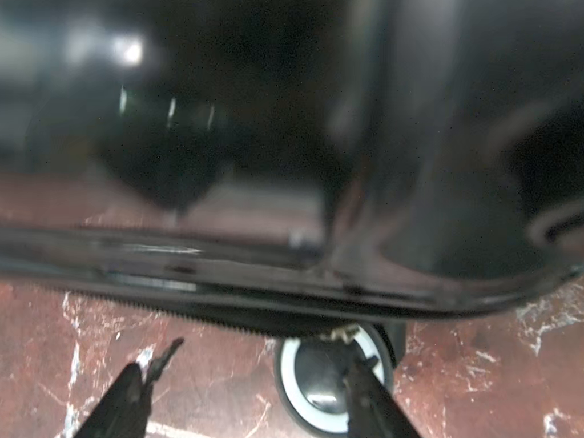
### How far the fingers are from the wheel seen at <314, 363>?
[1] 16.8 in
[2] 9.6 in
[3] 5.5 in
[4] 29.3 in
[3] 5.5 in

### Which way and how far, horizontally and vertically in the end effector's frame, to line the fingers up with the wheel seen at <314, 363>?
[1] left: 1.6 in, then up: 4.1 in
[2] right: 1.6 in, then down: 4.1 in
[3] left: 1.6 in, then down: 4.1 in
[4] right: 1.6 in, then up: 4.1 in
[2] right: 1.6 in, then down: 4.1 in

